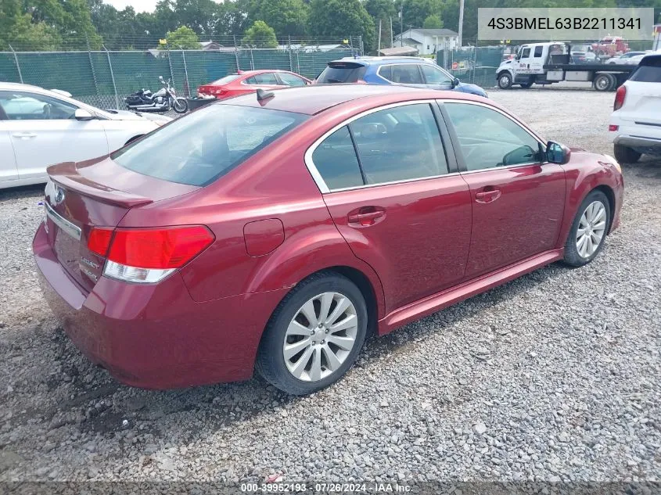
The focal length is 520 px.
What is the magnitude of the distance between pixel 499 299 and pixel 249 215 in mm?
2412

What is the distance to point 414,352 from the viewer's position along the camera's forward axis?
3375 millimetres

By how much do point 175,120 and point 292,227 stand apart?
60.7 inches

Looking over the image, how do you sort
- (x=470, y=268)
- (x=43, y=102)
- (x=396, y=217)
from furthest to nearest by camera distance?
(x=43, y=102)
(x=470, y=268)
(x=396, y=217)

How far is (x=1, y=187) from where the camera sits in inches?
270

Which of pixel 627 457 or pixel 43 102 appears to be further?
pixel 43 102

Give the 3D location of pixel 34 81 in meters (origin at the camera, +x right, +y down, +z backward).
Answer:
(-9.67, -5.41, -17.08)

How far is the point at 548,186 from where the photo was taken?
394cm

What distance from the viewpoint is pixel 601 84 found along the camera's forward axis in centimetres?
2558

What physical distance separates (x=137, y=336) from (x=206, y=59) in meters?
21.0

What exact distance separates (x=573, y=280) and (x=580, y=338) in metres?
1.01

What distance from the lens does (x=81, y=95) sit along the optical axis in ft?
59.4

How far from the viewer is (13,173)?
680cm

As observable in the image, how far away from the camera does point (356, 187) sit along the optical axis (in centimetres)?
290

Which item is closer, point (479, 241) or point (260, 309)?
point (260, 309)

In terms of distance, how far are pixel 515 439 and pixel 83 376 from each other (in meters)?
2.42

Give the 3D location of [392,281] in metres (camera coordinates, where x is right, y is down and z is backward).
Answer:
(0.36, 0.20, -3.09)

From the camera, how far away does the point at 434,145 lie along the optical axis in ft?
11.0

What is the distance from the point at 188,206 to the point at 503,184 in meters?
2.21

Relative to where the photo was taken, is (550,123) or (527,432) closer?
(527,432)

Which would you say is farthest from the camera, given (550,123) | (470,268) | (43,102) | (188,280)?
(550,123)

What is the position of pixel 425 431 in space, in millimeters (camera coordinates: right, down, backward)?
(487, 938, -2672)

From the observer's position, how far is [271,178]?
2607 mm
